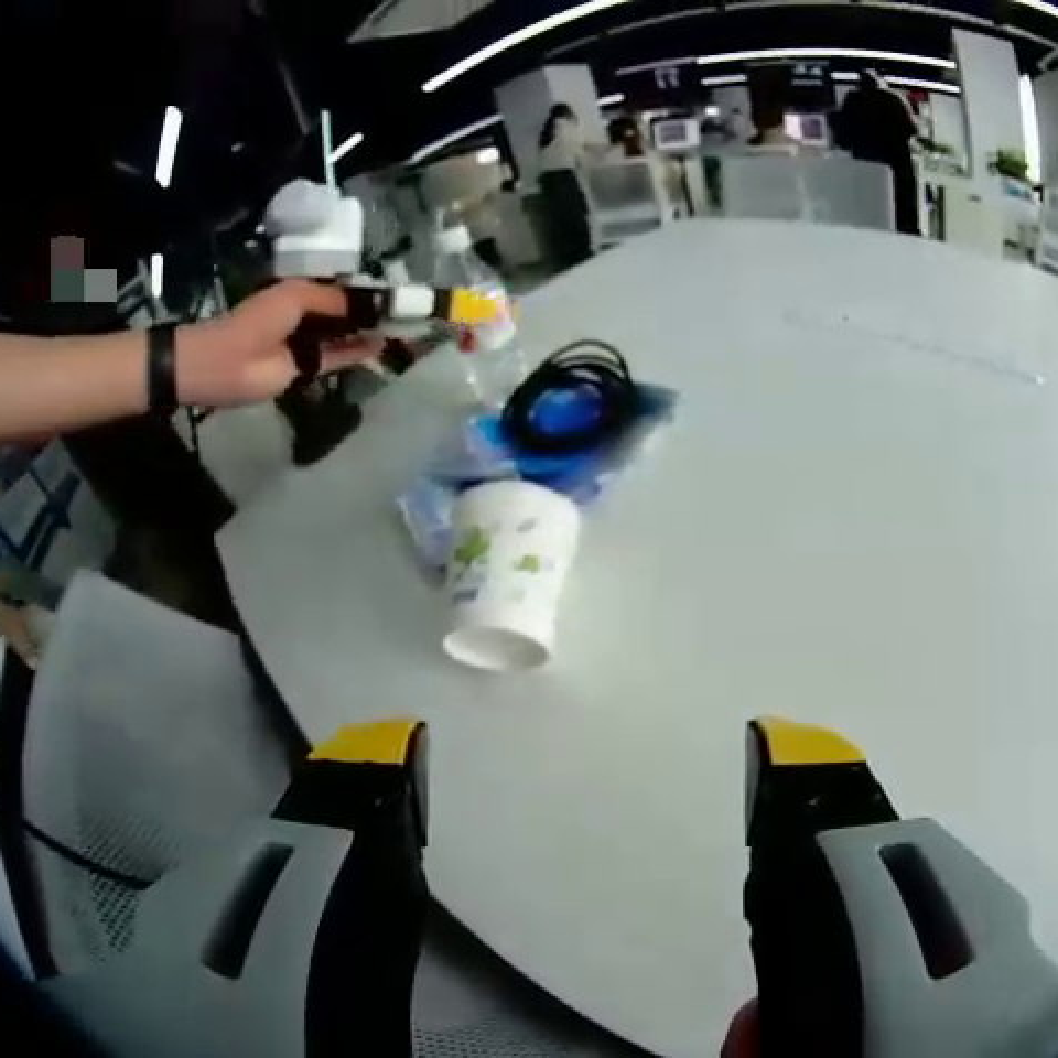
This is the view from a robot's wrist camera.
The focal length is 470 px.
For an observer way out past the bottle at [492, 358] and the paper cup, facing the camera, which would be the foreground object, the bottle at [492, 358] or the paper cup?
the bottle
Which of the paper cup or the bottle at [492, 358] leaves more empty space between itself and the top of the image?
the paper cup
